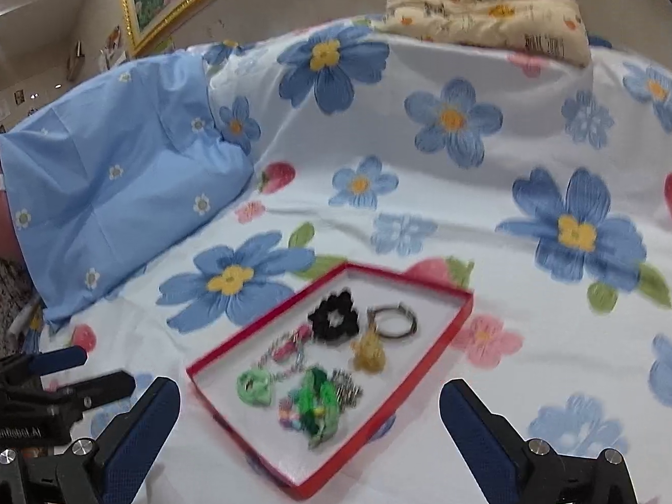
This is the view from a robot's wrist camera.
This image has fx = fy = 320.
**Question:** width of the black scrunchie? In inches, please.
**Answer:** 2.2 inches

